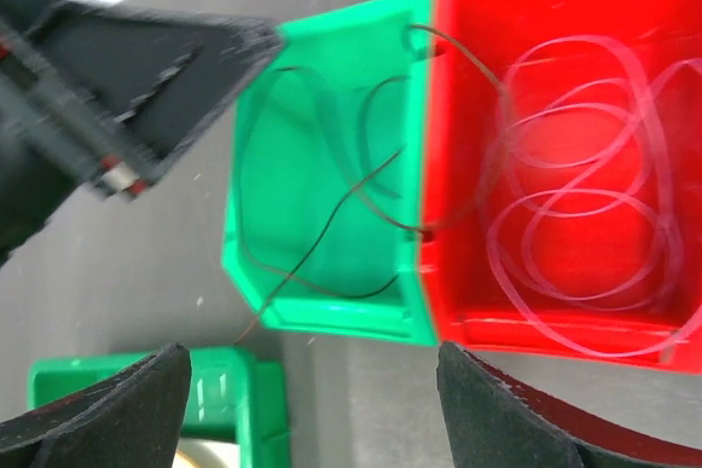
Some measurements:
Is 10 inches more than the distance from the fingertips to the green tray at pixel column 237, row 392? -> Yes.
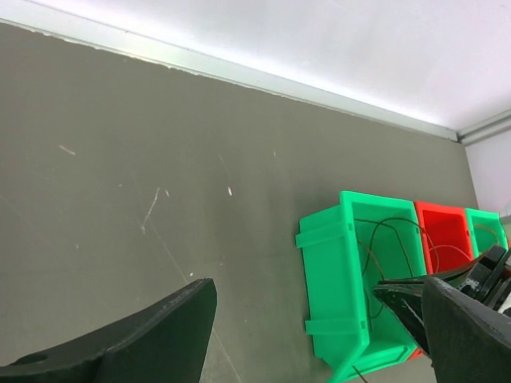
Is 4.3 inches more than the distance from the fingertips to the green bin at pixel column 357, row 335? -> No.
